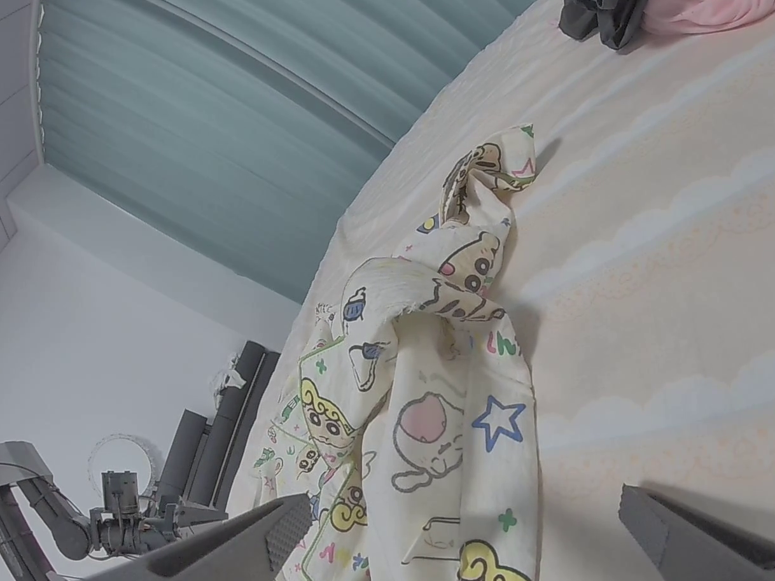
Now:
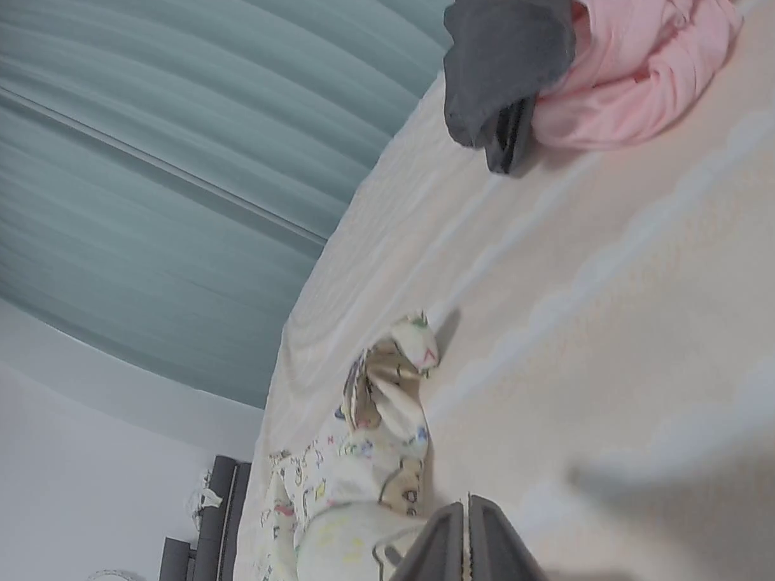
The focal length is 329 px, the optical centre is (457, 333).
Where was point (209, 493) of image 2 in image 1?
[234, 374]
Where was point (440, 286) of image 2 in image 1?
[540, 129]
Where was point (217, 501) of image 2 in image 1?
[241, 383]
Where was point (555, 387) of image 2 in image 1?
[651, 159]
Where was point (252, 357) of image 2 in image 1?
[300, 252]
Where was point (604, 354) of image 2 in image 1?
[693, 134]
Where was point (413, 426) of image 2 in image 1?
[499, 220]
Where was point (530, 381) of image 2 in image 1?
[627, 161]
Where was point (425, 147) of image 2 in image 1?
[527, 46]
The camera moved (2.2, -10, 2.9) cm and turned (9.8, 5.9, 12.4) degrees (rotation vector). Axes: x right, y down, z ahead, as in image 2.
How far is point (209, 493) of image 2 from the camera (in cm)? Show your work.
Same point in image 1: (234, 374)
Lens distortion: too large to triangulate
Estimated depth ≈ 175.3 cm
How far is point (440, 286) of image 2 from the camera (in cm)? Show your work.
Same point in image 1: (540, 129)
Lens distortion: too large to triangulate
Estimated depth ≈ 25.1 cm
